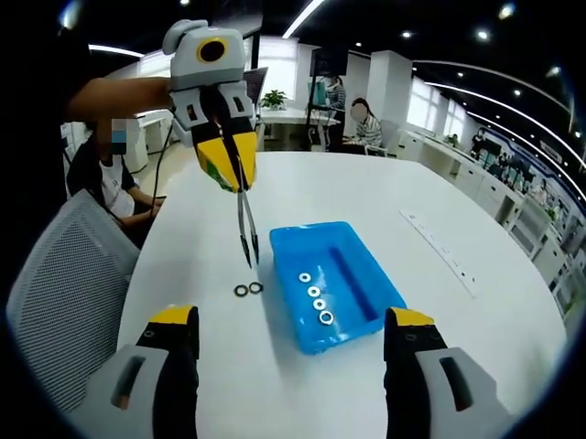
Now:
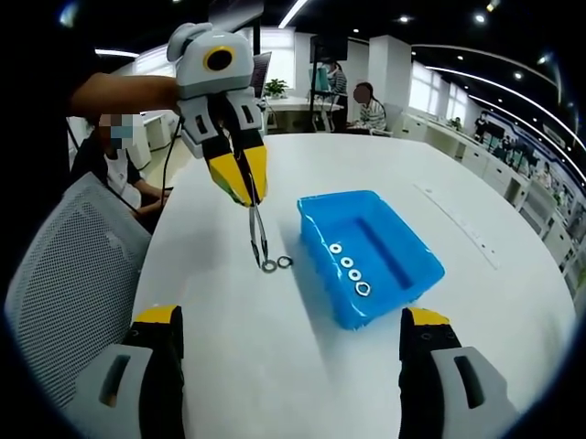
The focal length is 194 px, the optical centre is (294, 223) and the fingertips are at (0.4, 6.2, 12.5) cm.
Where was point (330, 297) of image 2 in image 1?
[293, 325]
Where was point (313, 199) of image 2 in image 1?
[285, 230]
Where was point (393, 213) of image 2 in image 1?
[363, 246]
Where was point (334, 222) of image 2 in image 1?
[306, 252]
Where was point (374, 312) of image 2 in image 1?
[334, 340]
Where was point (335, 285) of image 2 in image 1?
[298, 314]
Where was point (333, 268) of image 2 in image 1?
[299, 297]
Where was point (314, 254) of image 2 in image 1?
[283, 282]
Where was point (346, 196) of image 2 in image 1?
[319, 227]
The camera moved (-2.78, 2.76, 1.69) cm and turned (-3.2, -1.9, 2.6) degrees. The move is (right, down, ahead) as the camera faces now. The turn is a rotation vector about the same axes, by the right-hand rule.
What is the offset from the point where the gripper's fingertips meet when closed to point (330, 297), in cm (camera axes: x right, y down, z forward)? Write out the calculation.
Match in image 1: (293, 325)
Lens distortion: too large to triangulate
Estimated depth ≈ 19.3 cm
Right of the camera ≈ 3.9 cm
Down from the camera ≈ 7.9 cm
Offset = (right, down, depth) - fingertips = (3.9, 7.9, 19.3) - (0.4, 6.2, 12.5) = (3.5, 1.7, 6.8) cm
Between the fingers? no
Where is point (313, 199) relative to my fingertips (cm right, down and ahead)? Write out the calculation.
Match in image 1: (285, 230)
Lens distortion: small
Without the rotation = (285, 230) rotated by (3.2, 1.9, -2.6) degrees = (292, 219)
Shift in x = 292 - 313 = -21 px
Pixels from centre = 292 - 294 = -2 px
Depth = (focal length × move right - pixels from centre × move ahead) / shift = (194 × (-2.78) - (-2) × 1.69) / (-21) = (-539.32 - (-3.38)) / (-21) = -535.94 / (-21) = 25.5 cm
Right of the camera = (x - centre x) × depth / focal length = (313 - 294) × 25.5 / 194 = 2.5 cm
Down from the camera = (y - centre y) × depth / focal length = (199 - 223) × 25.5 / 194 = -3.2 cm
Offset = (right, down, depth) - fingertips = (2.5, -3.2, 25.5) - (0.4, 6.2, 12.5) = (2.1, -9.4, 13.0) cm
Between the fingers? no
